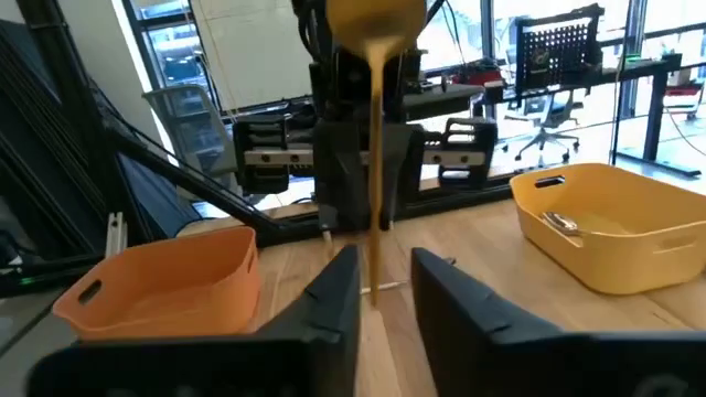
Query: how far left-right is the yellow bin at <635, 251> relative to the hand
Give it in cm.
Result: 25.2 centimetres right
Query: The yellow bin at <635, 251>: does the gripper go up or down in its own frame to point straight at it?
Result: Down
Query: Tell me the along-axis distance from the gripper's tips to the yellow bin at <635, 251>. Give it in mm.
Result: 203 millimetres
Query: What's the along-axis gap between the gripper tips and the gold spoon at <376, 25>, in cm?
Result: 7.9 centimetres
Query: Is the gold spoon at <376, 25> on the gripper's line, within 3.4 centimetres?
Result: No
